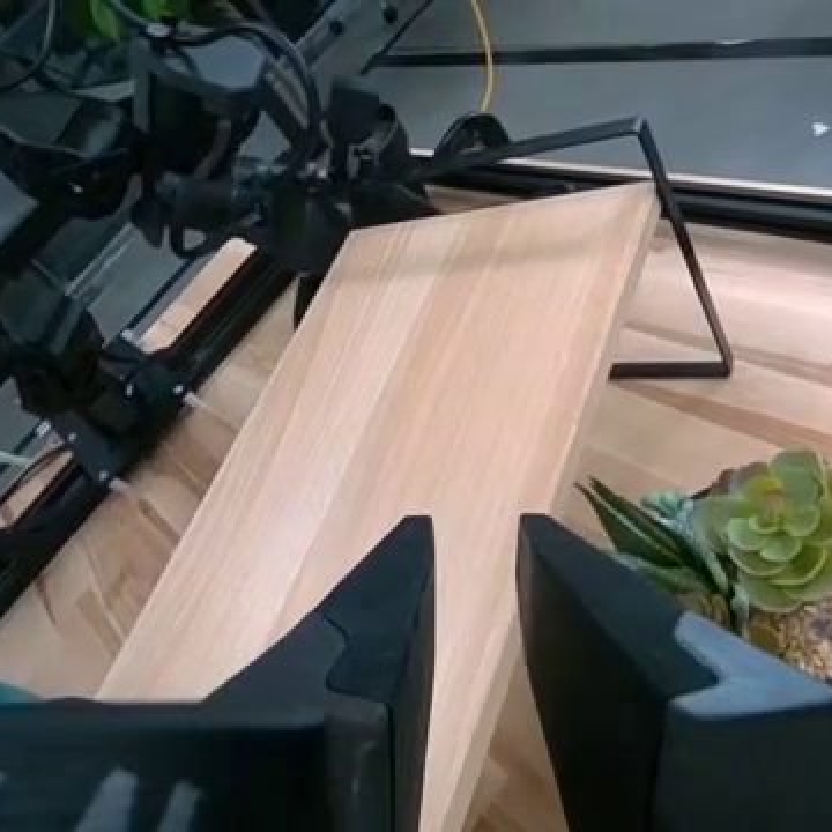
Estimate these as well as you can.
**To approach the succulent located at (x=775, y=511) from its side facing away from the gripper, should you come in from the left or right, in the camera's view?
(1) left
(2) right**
2

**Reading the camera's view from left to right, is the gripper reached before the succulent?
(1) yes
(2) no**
1

